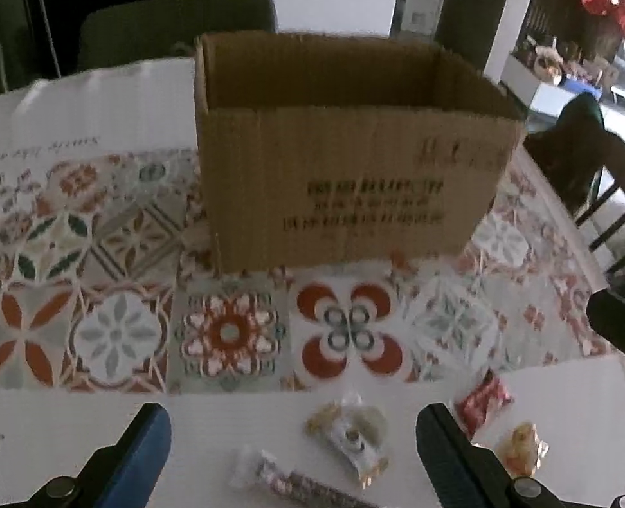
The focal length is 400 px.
(1) Measure the straight-line distance from the patterned runner at x=228, y=328 to pixel x=276, y=335.
Solution: 3.6 cm
(2) For this image, is the pale pack at x=353, y=435 less than 10 cm away from the camera? Write 1 for yes and 0 for no.
Solution: 0
(3) For the long dark bar at x=321, y=499 and the patterned runner at x=228, y=328, whose distance to the camera is larger?
Solution: the patterned runner
(4) Need the farther of pixel x=593, y=306 and pixel x=136, y=37 from the camera.
Solution: pixel x=136, y=37
(5) From the camera, how far is pixel x=511, y=258?
Solution: 36.5 cm
(6) Find the real distance, not the image one, between pixel x=490, y=87 and the pale pack at x=353, y=435.
Solution: 28.9 cm
(7) Tell me the distance from the viewpoint to pixel x=247, y=13.
Solution: 60.3 cm
